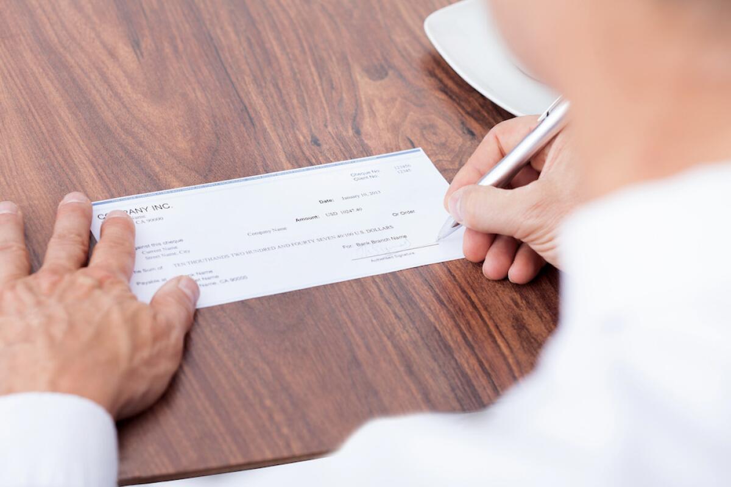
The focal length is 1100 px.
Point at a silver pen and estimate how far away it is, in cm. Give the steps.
Pixel: (519, 154)
Endpoints: (436, 240), (568, 102)
Apparent size = √((568 - 436)² + (240 - 102)²) = 191 px
Actual size ≈ 11.4 cm
Depth = focal length · actual size / apparent size = 1100 · 11.4 / 191 = 65.7 cm
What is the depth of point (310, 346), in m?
0.58
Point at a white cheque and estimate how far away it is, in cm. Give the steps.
Pixel: (290, 227)
Endpoints: (97, 237), (442, 210)
Apparent size = √((442 - 97)² + (237 - 210)²) = 346 px
Actual size ≈ 20.2 cm
Depth = focal length · actual size / apparent size = 1100 · 20.2 / 346 = 64.2 cm
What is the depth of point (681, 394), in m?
0.45
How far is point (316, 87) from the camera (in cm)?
75.1
